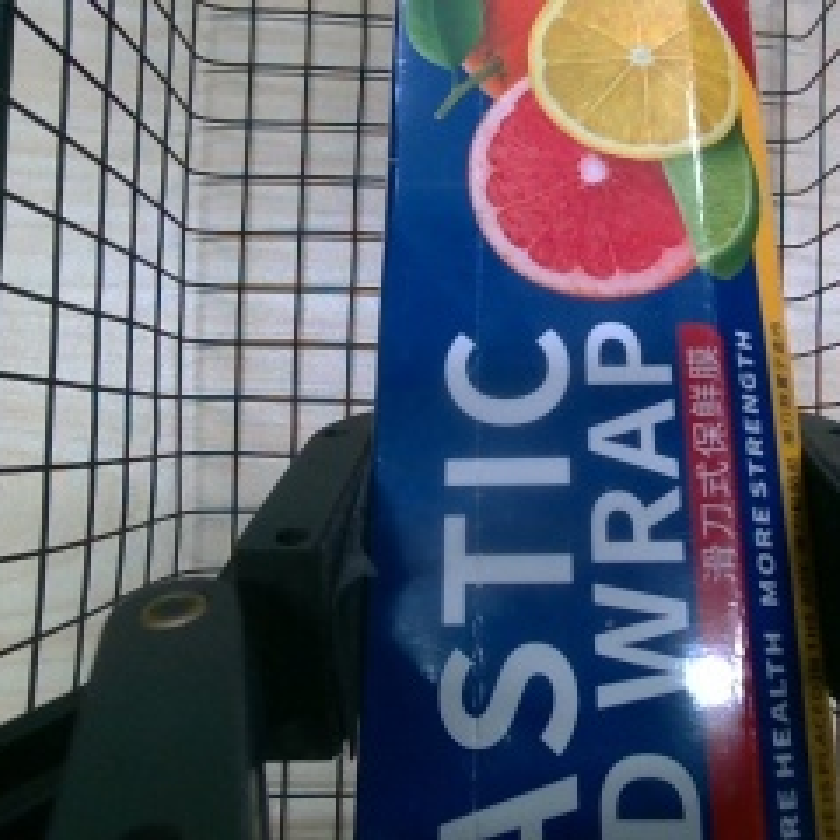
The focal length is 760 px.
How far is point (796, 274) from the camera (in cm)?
18.7
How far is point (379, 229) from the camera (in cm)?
17.9
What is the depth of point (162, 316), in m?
0.174
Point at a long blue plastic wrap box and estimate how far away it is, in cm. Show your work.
Position in the image: (579, 526)
Opposite edges: (376, 420), (796, 420)
Apparent size = 796 - 376 = 420 px
Real size ≈ 4.3 cm
Distance from the camera = focal length * real size / apparent size = 760 * 4.3 / 420 = 7.8 cm
